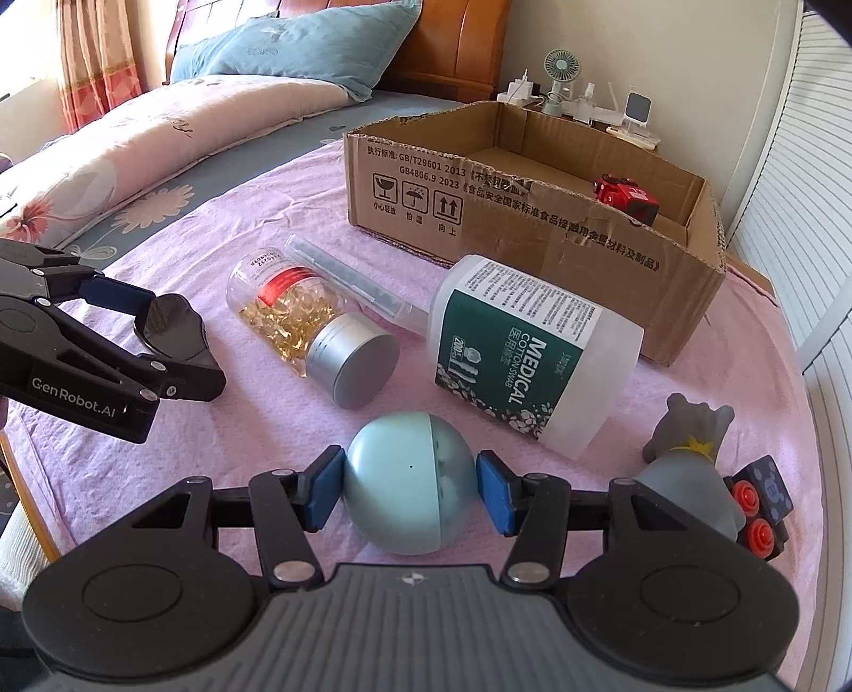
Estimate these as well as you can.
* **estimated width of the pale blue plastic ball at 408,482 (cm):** 4.4
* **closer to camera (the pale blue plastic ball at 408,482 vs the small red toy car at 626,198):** pale blue plastic ball
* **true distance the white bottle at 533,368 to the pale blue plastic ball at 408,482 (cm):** 6.4
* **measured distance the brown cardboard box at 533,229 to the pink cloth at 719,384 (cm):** 16.3
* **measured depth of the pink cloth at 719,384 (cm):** 20.7
